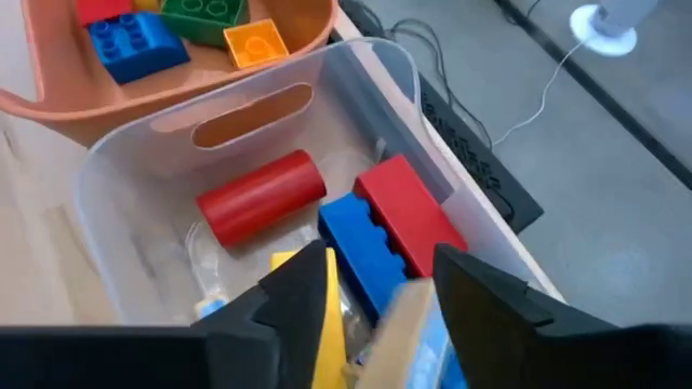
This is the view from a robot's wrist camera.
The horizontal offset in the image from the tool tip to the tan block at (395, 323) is 0.3 inches to the right.
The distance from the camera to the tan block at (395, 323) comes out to 5.3 inches.
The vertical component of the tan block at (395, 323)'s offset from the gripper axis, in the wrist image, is 1.4 inches down.
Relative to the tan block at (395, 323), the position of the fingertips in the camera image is higher.
